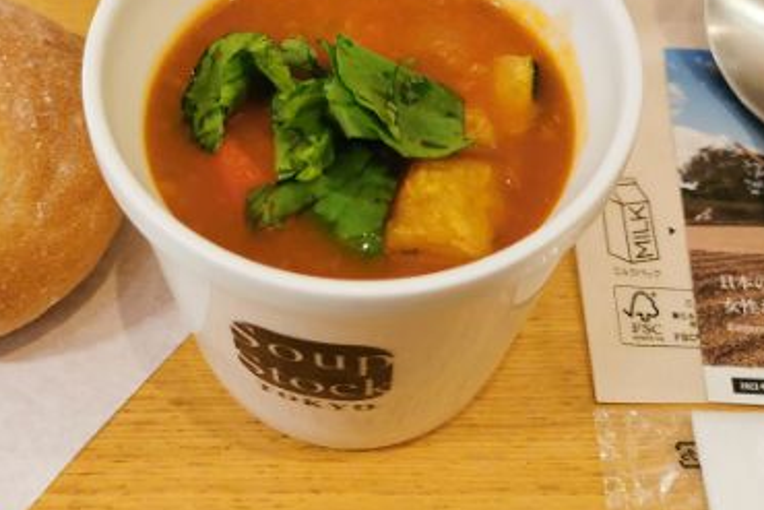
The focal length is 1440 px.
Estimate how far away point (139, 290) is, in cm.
32.9
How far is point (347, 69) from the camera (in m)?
0.272
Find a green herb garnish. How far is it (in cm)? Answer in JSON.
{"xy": [327, 129], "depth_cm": 27.1}
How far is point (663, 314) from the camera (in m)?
0.320
